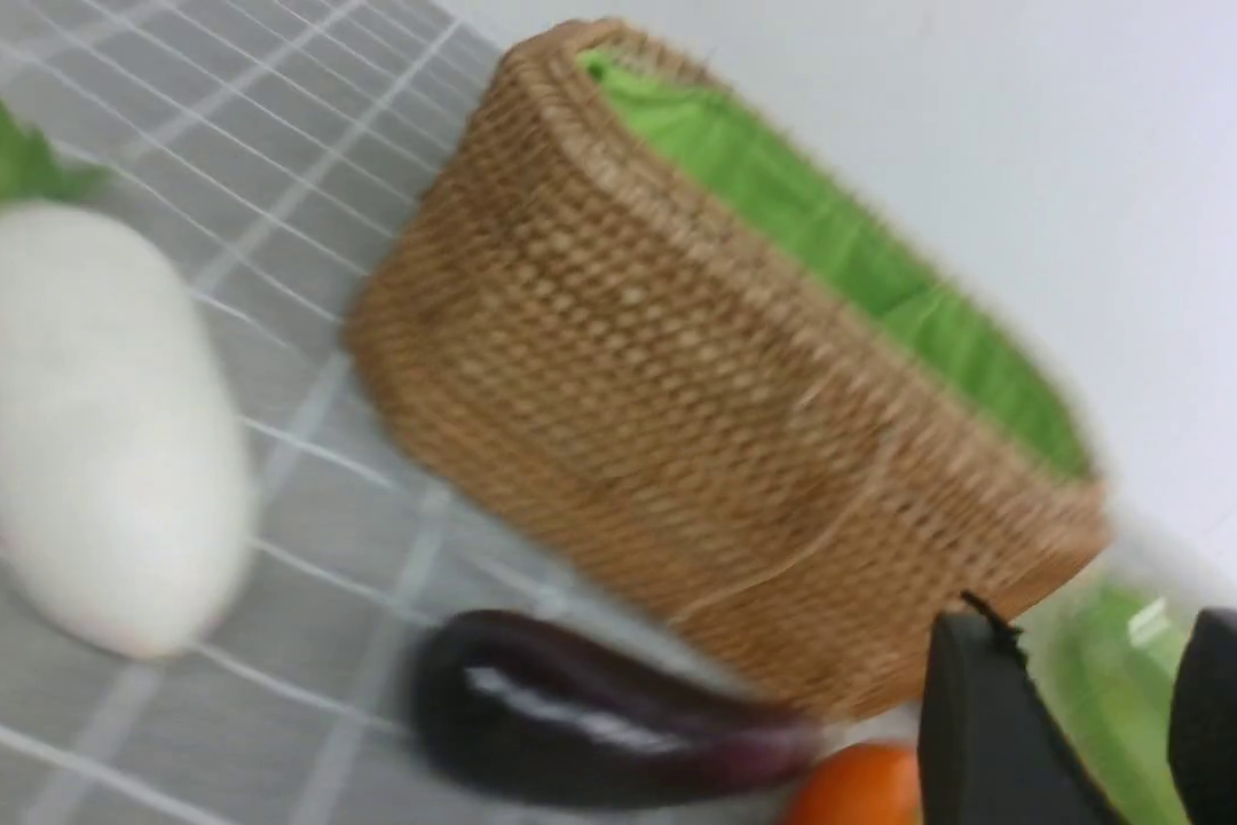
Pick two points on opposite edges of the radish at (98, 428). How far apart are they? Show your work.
True span ≈ 12.4 cm
Edge pixels: (13, 207), (183, 649)
Span in the image = sqrt((183 - 13)^2 + (649 - 207)^2) = 474 px
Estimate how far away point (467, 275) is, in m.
0.32
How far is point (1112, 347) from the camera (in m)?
0.81
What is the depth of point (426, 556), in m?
0.33
